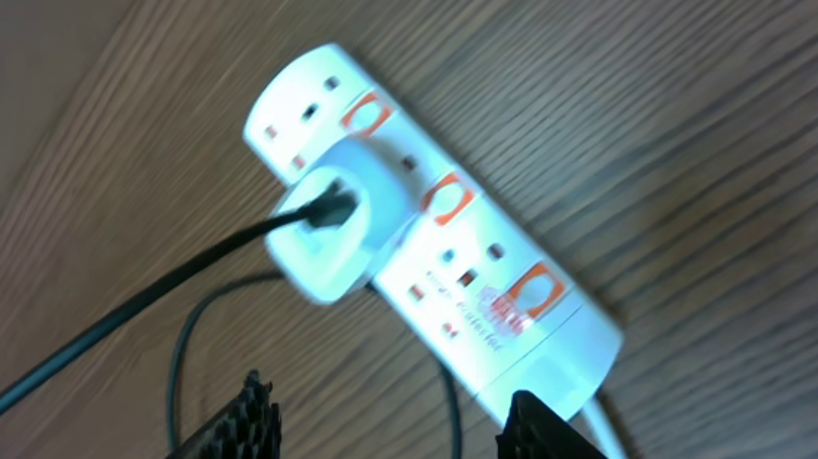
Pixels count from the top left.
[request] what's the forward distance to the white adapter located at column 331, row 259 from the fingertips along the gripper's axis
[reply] 106 mm
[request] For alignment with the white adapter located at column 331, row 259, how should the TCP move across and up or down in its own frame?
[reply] left: 29 mm, then down: 20 mm
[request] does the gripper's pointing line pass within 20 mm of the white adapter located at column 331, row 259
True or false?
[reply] false
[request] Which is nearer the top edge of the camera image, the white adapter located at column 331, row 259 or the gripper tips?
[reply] the white adapter located at column 331, row 259
